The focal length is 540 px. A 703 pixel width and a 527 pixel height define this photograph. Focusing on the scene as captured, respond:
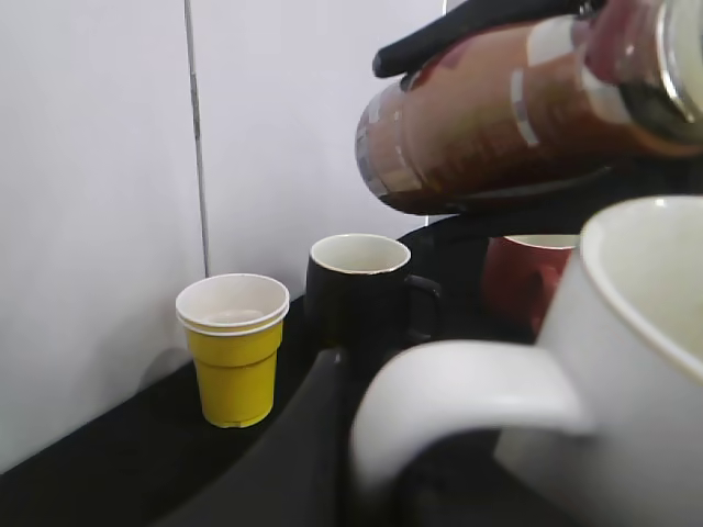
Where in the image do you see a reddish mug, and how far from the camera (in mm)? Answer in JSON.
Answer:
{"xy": [517, 280], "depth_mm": 487}

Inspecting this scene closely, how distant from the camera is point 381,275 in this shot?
0.407 meters

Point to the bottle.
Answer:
(495, 120)

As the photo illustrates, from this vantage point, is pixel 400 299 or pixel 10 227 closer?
pixel 10 227

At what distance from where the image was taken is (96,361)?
366 millimetres

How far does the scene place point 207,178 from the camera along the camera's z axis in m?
0.415

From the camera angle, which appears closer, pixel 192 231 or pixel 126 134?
pixel 126 134

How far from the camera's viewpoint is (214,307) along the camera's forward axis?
1.265 ft

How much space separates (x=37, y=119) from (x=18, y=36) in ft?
0.142

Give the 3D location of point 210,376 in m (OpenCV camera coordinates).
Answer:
(-0.092, 0.085, 0.352)

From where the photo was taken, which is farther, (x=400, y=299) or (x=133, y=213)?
(x=400, y=299)

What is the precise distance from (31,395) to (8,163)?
142mm

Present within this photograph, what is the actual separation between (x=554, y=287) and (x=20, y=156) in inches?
15.63

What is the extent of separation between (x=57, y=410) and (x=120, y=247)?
11.0 centimetres

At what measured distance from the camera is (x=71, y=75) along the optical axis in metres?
0.315

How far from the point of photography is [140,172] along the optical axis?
14.40 inches

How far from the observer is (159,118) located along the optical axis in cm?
37.0

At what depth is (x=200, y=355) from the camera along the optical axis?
1.134 feet

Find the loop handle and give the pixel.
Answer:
[473,390]

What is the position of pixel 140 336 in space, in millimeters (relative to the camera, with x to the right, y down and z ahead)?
(-153, 66, 392)
